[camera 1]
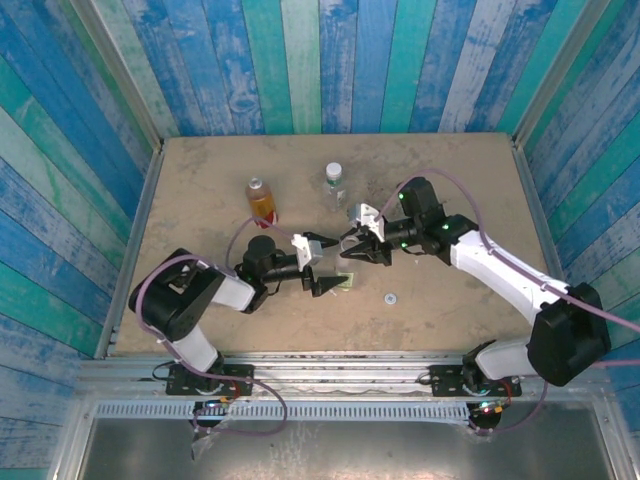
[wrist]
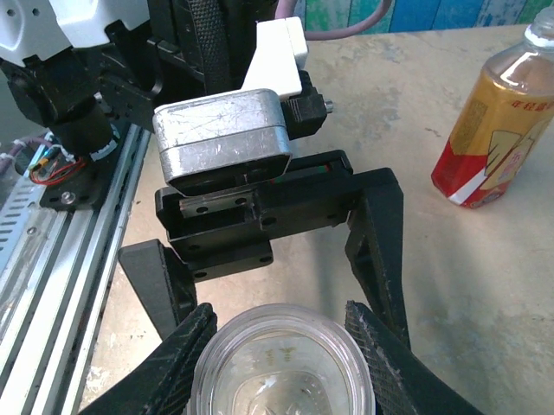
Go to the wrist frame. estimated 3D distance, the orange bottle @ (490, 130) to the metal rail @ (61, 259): 16.7 in
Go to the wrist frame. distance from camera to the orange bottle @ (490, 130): 11.2 in
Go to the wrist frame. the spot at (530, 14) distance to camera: 25.1 in
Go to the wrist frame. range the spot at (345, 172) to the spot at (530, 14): 28.8 in
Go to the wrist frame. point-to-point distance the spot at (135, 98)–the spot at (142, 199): 7.5 in
